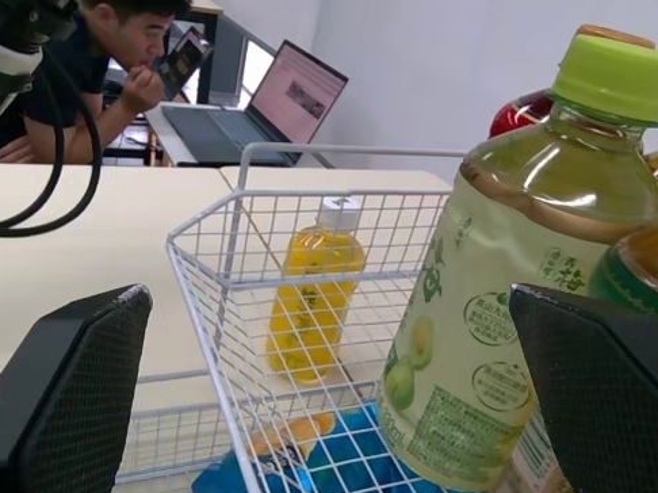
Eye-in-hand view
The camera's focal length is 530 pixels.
Hey, quick question: would the white cap at (339,214) be narrow enough for the gripper if the fingers open to 4 centimetres? yes
On the screen, which way vertically is the small yellow bottle from the laptop? Up or down? down
Would getting the laptop to the white cap at (339,214) involve moving it closer to the camera or farther from the camera? closer
If a person carried the small yellow bottle to the laptop, would they be moving it farther from the camera or closer to the camera? farther
Does the small yellow bottle need to move down or up in the image so that it reaches the white cap at (339,214)? up
